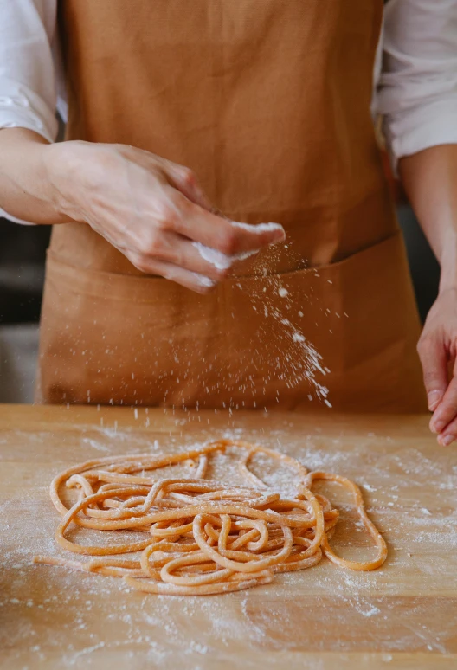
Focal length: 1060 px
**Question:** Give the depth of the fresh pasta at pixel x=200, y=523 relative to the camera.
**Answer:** 850 millimeters

